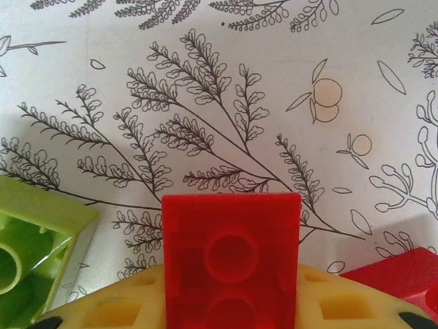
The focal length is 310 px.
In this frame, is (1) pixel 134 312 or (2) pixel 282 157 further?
(2) pixel 282 157

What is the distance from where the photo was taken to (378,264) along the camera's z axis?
0.102m

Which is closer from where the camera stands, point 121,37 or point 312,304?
point 312,304

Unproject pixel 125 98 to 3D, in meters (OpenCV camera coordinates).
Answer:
(-0.027, -0.019, 0.090)

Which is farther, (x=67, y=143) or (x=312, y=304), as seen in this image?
(x=67, y=143)

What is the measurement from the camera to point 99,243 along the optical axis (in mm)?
95

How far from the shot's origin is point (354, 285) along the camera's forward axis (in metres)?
0.074

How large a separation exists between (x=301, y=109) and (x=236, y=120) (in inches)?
0.82

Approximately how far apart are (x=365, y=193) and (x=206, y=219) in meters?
0.061

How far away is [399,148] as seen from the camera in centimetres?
9.9

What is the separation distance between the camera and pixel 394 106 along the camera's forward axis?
9.7cm

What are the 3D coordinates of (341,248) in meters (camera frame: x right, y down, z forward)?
(0.041, 0.028, 0.102)

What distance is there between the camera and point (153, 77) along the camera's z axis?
3.55 inches

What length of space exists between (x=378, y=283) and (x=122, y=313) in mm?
74

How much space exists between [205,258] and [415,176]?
0.256 feet

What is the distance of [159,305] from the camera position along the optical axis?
6.7 cm

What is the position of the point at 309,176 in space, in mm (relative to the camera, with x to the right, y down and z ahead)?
(29, 4, 98)

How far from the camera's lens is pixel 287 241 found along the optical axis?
0.225 feet

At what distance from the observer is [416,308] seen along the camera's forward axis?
6.3 centimetres

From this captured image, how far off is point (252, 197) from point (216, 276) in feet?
0.063

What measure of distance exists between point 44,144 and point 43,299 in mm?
43
